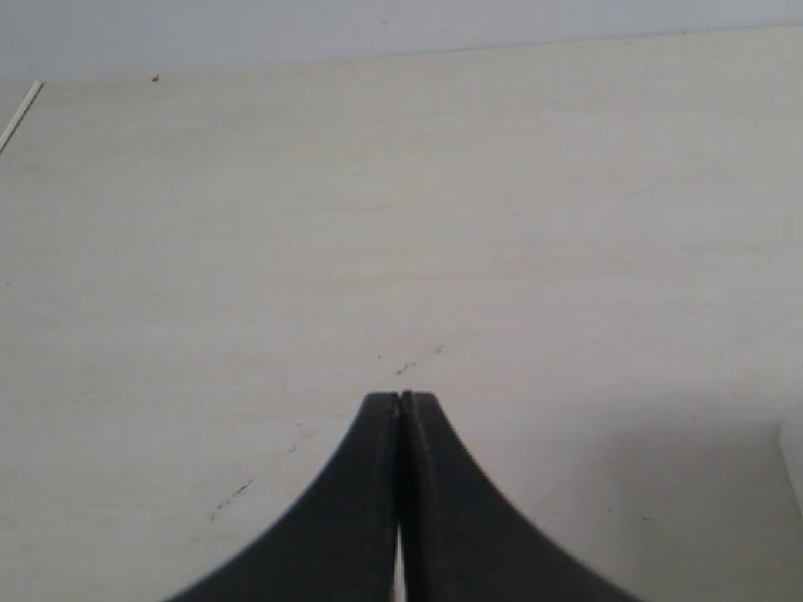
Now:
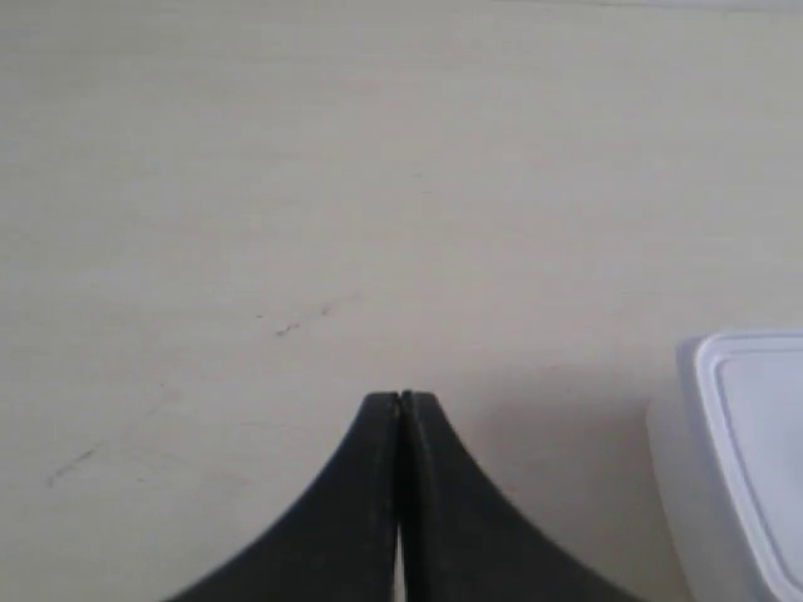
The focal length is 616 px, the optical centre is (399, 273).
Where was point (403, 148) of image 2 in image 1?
[499, 191]
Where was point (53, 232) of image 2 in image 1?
[197, 295]
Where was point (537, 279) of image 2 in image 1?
[647, 305]
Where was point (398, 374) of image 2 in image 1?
[515, 406]
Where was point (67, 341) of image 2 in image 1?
[215, 389]
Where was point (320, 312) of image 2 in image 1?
[435, 351]
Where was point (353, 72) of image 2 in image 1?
[445, 125]
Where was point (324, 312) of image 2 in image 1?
[438, 351]
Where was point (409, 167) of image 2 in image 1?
[507, 208]
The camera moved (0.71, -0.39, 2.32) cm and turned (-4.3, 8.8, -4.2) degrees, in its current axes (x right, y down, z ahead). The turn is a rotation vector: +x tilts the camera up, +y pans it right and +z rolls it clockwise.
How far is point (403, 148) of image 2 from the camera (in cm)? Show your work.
In image 1: (499, 191)
Lens distortion: small
With the camera's turn undone = (499, 191) rotated by (4.3, -8.8, 4.2) degrees = (412, 149)
Parallax in x = 412 - 403 = 9 px, too small to triangulate
Depth by eye ≈ 44.9 cm
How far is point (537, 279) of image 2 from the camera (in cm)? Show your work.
In image 1: (647, 305)
Lens distortion: small
With the camera's turn undone = (647, 305) rotated by (4.3, -8.8, 4.2) degrees = (541, 272)
Parallax in y = 272 - 279 = -7 px, too small to triangulate
Depth by eye ≈ 38.9 cm
